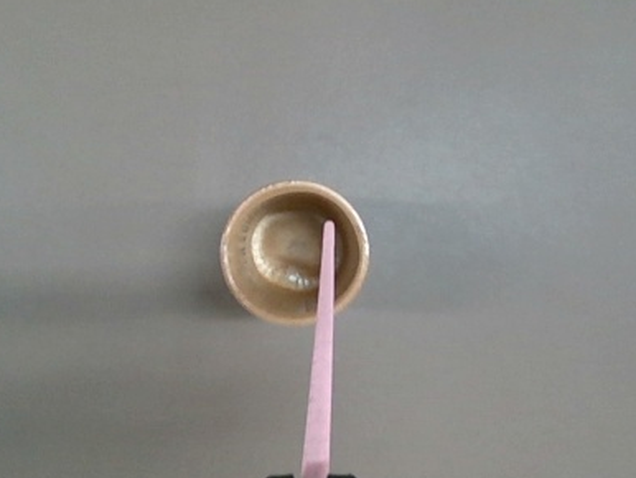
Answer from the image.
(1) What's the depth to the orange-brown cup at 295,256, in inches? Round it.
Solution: about 17 in
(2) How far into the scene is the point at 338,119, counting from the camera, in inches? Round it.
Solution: about 18 in
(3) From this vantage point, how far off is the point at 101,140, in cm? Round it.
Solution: about 47 cm
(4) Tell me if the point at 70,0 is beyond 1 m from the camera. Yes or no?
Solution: no
